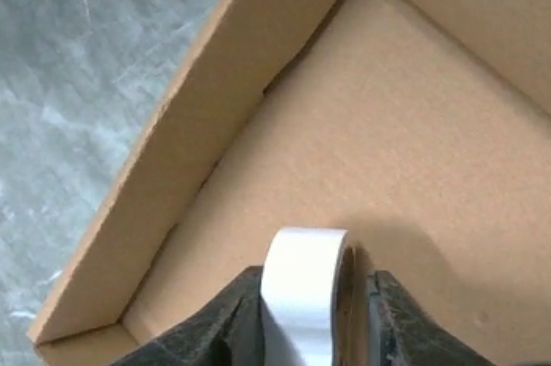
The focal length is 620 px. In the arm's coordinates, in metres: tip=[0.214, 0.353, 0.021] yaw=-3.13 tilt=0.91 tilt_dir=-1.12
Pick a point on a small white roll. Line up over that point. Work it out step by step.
Small white roll: pixel (307, 265)
Where the gripper would land: (329, 276)
Error right in the picture: about 0.003 m
Error up in the picture: about 0.005 m
Picture right, in the arm's axes = (cos(yaw), sin(yaw)) = (cos(-3.13), sin(-3.13)) = (-1.000, -0.012)
Picture up, in the arm's axes = (-sin(yaw), cos(yaw)) = (0.012, -1.000)
Move = error right * picture right + error up * picture up = 0.003 * (-1.000, -0.012) + 0.005 * (0.012, -1.000) = (-0.003, -0.005) m
New position = tip + move = (0.214, 0.353) + (-0.003, -0.005) = (0.211, 0.348) m
Length of the move = sqrt((-0.003)^2 + (-0.005)^2) = 0.006 m
Lined up before the move (within 0.02 m)? 0.006 < 0.02, so yes
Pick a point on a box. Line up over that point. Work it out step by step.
Box: pixel (523, 61)
Where the gripper would land: (329, 276)
Error right in the picture: about 0.047 m
Error up in the picture: about 0.047 m
Picture right, in the arm's axes = (cos(yaw), sin(yaw)) = (cos(-3.13), sin(-3.13)) = (-1.000, -0.012)
Picture up, in the arm's axes = (-sin(yaw), cos(yaw)) = (0.012, -1.000)
Move = error right * picture right + error up * picture up = 0.047 * (-1.000, -0.012) + 0.047 * (0.012, -1.000) = (-0.046, -0.048) m
New position = tip + move = (0.214, 0.353) + (-0.046, -0.048) = (0.168, 0.305) m
Length of the move = sqrt((-0.046)^2 + (-0.048)^2) = 0.066 m
Lined up before the move (within 0.02 m)? 0.066 >= 0.02, so no
